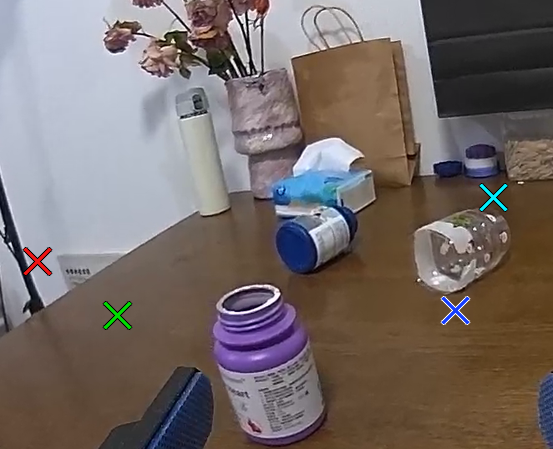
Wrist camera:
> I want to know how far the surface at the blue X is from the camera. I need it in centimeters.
44 cm.
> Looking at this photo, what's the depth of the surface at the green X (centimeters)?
60 cm.
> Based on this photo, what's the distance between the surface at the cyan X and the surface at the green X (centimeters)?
56 cm.
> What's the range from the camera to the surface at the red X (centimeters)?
165 cm.
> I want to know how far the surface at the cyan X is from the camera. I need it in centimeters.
72 cm.
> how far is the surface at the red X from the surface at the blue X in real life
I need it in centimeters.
157 cm.
